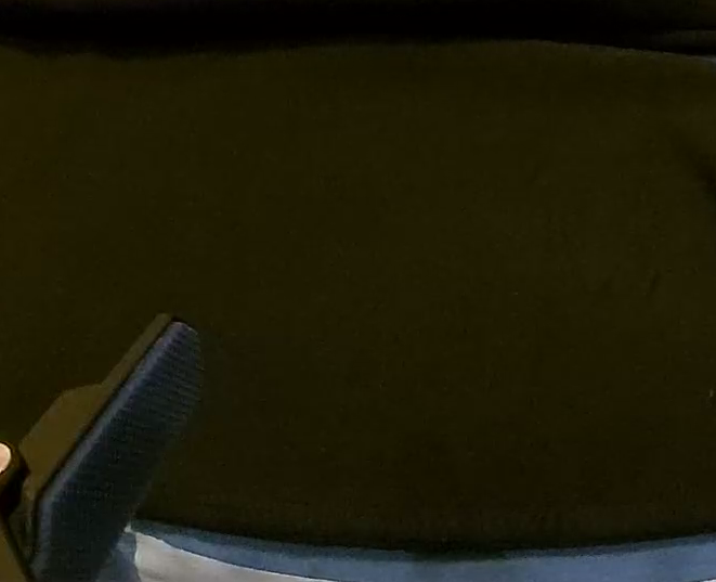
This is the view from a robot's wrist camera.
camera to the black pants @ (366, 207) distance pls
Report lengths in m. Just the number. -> 0.214
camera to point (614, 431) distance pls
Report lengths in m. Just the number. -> 0.166
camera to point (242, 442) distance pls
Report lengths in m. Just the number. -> 0.184
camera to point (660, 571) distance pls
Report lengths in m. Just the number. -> 0.148
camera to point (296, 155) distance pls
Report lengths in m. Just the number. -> 0.229
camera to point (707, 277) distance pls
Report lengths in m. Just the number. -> 0.181
